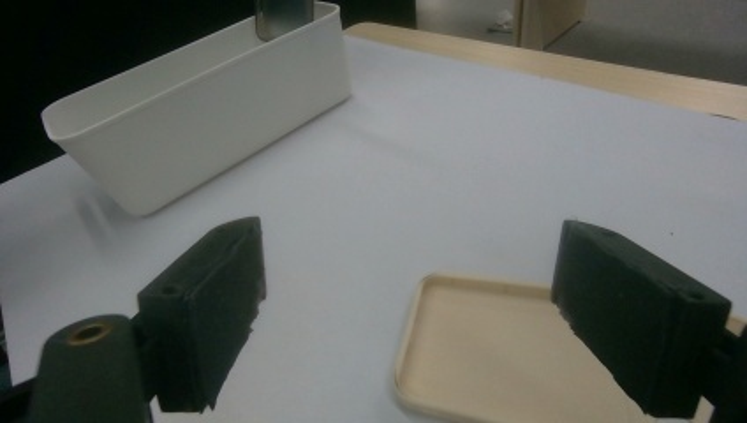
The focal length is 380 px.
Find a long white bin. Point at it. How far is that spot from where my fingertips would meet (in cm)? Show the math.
Where the fingertips would meet: pixel (403, 233), depth: about 11.2 cm
Long white bin: pixel (159, 127), depth: about 31.8 cm
Ahead = object depth - fingertip depth = 31.8 - 11.2 = 20.6 cm
Right of the fingertips: about -18.8 cm
Down from the fingertips: about -7.6 cm
Distance = sqrt(ahead^2 + right^2 + down^2) = sqrt(20.6^2 + (-18.8)^2 + (-7.6)^2) = 28.9 cm
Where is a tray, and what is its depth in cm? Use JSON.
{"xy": [495, 365], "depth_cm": 20.2}
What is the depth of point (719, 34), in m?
1.68
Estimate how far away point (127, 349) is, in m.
0.06
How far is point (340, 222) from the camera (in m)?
0.30
